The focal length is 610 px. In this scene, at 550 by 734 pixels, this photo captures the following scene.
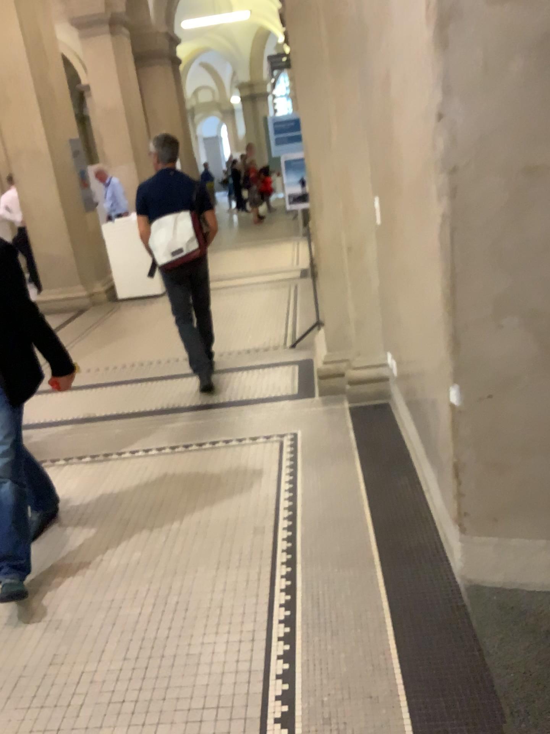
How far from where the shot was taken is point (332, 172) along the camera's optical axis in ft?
11.9

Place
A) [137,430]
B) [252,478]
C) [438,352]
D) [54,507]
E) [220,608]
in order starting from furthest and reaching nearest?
[137,430] > [252,478] > [54,507] > [220,608] > [438,352]

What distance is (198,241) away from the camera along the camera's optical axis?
14.2 ft

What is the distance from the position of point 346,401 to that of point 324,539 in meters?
1.47

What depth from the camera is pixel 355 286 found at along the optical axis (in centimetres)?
382

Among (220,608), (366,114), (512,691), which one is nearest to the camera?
(512,691)

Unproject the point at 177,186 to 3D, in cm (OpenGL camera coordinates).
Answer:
(-67, 121, -417)

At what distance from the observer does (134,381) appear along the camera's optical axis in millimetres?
4770

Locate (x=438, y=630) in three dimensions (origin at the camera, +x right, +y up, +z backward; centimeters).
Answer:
(52, -86, -198)

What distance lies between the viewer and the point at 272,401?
4.07m

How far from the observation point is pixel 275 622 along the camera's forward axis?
2.13 metres

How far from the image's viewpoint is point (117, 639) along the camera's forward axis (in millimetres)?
2148

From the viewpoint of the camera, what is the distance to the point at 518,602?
205 centimetres

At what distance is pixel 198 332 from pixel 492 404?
2.90 m

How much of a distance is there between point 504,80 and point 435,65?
0.61ft

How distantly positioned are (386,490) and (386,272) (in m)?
1.19

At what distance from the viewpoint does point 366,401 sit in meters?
3.86

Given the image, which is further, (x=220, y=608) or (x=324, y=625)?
(x=220, y=608)

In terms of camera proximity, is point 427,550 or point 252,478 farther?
point 252,478

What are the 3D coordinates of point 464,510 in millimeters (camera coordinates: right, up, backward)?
(644, -498, -2104)

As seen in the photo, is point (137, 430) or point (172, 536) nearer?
point (172, 536)

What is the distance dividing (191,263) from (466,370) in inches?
113

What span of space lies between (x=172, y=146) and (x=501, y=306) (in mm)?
3089
